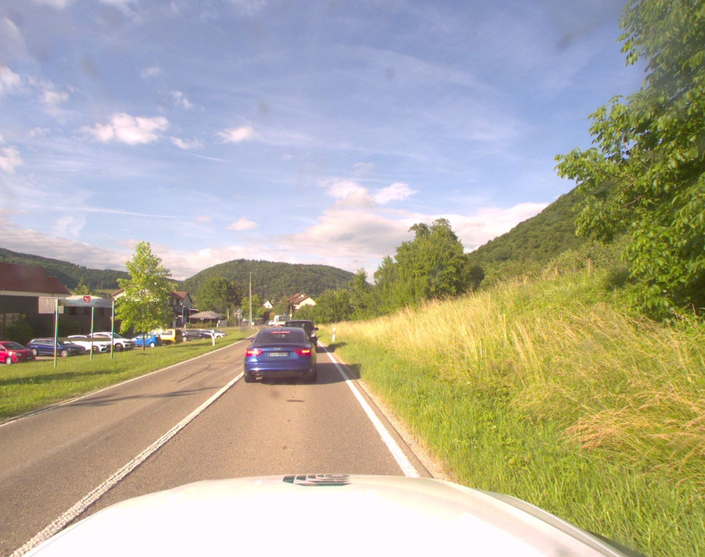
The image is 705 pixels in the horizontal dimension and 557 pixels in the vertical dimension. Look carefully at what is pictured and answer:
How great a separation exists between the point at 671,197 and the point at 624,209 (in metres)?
2.43

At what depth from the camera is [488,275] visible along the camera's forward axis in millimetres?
81185

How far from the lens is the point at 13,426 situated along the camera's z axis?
5440mm

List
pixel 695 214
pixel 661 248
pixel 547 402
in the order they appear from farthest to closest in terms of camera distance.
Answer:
pixel 661 248 → pixel 695 214 → pixel 547 402

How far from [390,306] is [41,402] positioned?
24.9 meters

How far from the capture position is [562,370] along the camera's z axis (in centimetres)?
562

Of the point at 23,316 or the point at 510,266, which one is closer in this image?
the point at 23,316

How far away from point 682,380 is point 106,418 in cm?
786

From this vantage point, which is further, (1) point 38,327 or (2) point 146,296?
(1) point 38,327

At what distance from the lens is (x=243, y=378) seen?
10572mm

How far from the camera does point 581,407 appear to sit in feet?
17.6

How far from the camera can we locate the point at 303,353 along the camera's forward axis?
30.8 feet

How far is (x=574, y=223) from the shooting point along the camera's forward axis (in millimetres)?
9154

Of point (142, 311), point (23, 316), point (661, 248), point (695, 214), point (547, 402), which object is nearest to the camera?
point (547, 402)

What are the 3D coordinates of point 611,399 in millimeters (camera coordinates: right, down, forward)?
(3244, 1538, 5423)

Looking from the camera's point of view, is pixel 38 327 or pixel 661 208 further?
pixel 38 327

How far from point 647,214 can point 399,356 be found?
736 centimetres

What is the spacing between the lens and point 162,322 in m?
29.0

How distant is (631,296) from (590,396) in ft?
9.96

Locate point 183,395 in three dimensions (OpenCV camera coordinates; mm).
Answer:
(-3561, 2404, 7999)

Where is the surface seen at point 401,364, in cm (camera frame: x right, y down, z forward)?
(131, 239, 1134)

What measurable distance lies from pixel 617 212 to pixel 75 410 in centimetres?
1167

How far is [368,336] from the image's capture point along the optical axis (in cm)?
2189
